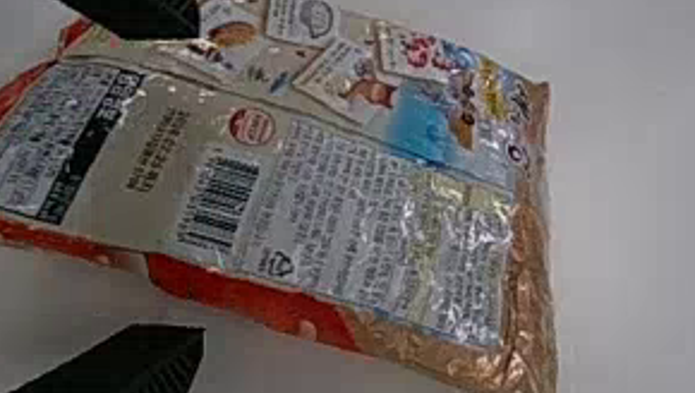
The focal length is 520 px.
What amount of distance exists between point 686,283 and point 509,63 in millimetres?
163

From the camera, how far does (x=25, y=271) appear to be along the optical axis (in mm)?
192

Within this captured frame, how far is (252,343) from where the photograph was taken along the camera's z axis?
7.73 inches

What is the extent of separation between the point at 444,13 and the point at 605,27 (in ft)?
0.442

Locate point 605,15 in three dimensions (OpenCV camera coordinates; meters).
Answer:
(0.198, -0.140, 0.379)

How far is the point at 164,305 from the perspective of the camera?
0.197 m

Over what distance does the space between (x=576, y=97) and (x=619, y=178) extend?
62 mm

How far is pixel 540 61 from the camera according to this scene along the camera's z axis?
329 millimetres

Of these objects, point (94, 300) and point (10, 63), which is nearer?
point (94, 300)

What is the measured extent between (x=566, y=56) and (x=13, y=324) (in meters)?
0.333

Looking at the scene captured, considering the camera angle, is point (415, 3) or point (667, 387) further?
point (415, 3)

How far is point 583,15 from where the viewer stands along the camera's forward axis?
37.1 centimetres

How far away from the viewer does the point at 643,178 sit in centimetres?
29.3

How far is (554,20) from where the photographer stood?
0.358 m

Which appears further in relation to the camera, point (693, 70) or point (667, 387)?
point (693, 70)

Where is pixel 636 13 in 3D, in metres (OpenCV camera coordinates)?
(0.231, -0.147, 0.391)

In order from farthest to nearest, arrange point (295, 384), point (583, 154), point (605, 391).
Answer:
point (583, 154) → point (605, 391) → point (295, 384)

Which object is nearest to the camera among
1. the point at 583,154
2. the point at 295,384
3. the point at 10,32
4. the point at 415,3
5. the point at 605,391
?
the point at 295,384

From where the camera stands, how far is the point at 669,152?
312 millimetres

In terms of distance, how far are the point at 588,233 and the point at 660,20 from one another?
0.246 metres

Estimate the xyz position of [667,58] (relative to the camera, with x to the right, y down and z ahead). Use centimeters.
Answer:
(24.1, -10.4, 36.7)

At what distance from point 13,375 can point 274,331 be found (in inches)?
3.23

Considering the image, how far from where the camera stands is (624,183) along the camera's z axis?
0.288m
